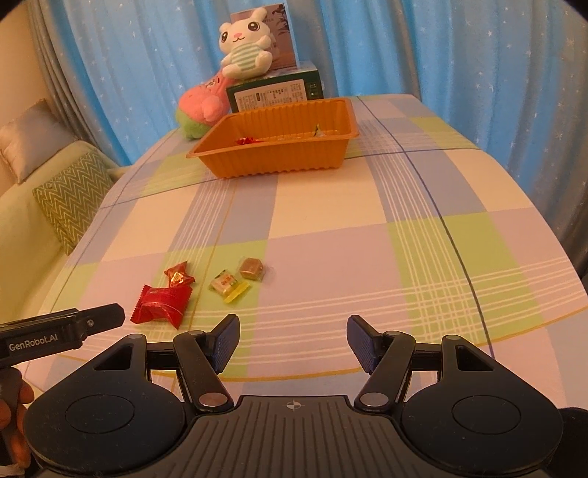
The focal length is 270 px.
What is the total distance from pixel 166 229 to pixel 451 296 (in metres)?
0.389

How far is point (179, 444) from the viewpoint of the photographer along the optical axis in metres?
0.042

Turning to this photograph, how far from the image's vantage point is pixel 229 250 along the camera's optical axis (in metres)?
0.331

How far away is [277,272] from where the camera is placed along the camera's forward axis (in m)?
0.294

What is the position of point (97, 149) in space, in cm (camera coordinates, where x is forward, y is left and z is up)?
(115.7, 107.9, 58.1)

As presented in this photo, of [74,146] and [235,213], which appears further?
[74,146]

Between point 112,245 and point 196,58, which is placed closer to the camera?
point 112,245

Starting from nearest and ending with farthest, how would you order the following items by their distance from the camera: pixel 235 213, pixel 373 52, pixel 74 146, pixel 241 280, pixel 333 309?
pixel 333 309
pixel 241 280
pixel 235 213
pixel 373 52
pixel 74 146

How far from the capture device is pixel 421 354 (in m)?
0.081

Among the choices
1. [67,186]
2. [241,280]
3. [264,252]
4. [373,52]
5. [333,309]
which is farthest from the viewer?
[67,186]

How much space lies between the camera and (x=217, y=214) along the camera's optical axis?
390mm

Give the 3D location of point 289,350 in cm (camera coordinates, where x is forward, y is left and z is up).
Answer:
(23.0, 0.3, -8.3)

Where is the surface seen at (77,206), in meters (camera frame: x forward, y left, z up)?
(0.951, 0.975, 0.218)

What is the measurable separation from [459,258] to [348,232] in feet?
0.430

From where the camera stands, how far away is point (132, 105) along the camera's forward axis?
3.308 ft

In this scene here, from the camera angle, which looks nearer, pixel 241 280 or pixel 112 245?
pixel 241 280

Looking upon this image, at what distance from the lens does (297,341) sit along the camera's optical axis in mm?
235

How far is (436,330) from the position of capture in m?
0.211

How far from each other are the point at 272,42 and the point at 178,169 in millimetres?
386

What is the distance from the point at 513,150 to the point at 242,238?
996 mm

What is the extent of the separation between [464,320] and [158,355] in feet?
0.788

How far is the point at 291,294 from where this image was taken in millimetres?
271

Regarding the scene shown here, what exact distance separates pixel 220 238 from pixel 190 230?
61 millimetres
